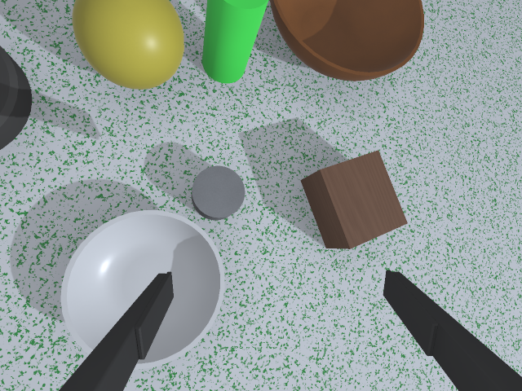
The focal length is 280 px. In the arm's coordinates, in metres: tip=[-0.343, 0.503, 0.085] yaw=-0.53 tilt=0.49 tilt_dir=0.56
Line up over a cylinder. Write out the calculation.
Cylinder: pixel (217, 192)
Spot straight below the gripper: (242, 267)
Offset right in the picture: about -0.023 m
Offset up in the picture: about 0.053 m
Picture right, in the arm's axes = (cos(yaw), sin(yaw)) = (cos(-0.53), sin(-0.53)) = (0.863, -0.506)
Picture up, in the arm's axes = (-sin(yaw), cos(yaw)) = (0.506, 0.863)
Move = offset right * picture right + offset up * picture up = -0.023 * (0.863, -0.506) + 0.053 * (0.506, 0.863) = (0.007, 0.057) m
New position = tip + move = (-0.343, 0.503) + (0.007, 0.057) = (-0.336, 0.560) m
Length of the move = sqrt(0.007^2 + 0.057^2) = 0.057 m
Already lined up (within 0.02 m)? 0.057 >= 0.02, so no
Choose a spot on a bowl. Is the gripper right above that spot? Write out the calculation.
Bowl: pixel (130, 268)
Spot straight below the gripper: (242, 267)
Offset right in the picture: about -0.078 m
Offset up in the picture: about 0.002 m
Picture right, in the arm's axes = (cos(yaw), sin(yaw)) = (cos(-0.53), sin(-0.53)) = (0.863, -0.506)
Picture up, in the arm's axes = (-sin(yaw), cos(yaw)) = (0.506, 0.863)
Move = offset right * picture right + offset up * picture up = -0.078 * (0.863, -0.506) + 0.002 * (0.506, 0.863) = (-0.066, 0.041) m
New position = tip + move = (-0.343, 0.503) + (-0.066, 0.041) = (-0.409, 0.544) m
Length of the move = sqrt((-0.066)^2 + 0.041^2) = 0.078 m
Lined up (within 0.02 m)? 0.078 >= 0.02, so no
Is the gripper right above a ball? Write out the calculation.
Ball: pixel (130, 40)
Spot straight below the gripper: (242, 267)
Offset right in the picture: about -0.078 m
Offset up in the picture: about 0.133 m
Picture right, in the arm's axes = (cos(yaw), sin(yaw)) = (cos(-0.53), sin(-0.53)) = (0.863, -0.506)
Picture up, in the arm's axes = (-sin(yaw), cos(yaw)) = (0.506, 0.863)
Move = offset right * picture right + offset up * picture up = -0.078 * (0.863, -0.506) + 0.133 * (0.506, 0.863) = (0.000, 0.154) m
New position = tip + move = (-0.343, 0.503) + (0.000, 0.154) = (-0.343, 0.657) m
Length of the move = sqrt(0.000^2 + 0.154^2) = 0.154 m
Lined up (within 0.02 m)? 0.154 >= 0.02, so no
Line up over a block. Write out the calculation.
Block: pixel (353, 201)
Spot straight below the gripper: (242, 267)
Offset right in the picture: about 0.075 m
Offset up in the picture: about 0.048 m
Picture right, in the arm's axes = (cos(yaw), sin(yaw)) = (cos(-0.53), sin(-0.53)) = (0.863, -0.506)
Picture up, in the arm's axes = (-sin(yaw), cos(yaw)) = (0.506, 0.863)
Move = offset right * picture right + offset up * picture up = 0.075 * (0.863, -0.506) + 0.048 * (0.506, 0.863) = (0.089, 0.003) m
New position = tip + move = (-0.343, 0.503) + (0.089, 0.003) = (-0.254, 0.506) m
Length of the move = sqrt(0.089^2 + 0.003^2) = 0.089 m
Already lined up (within 0.02 m)? 0.089 >= 0.02, so no
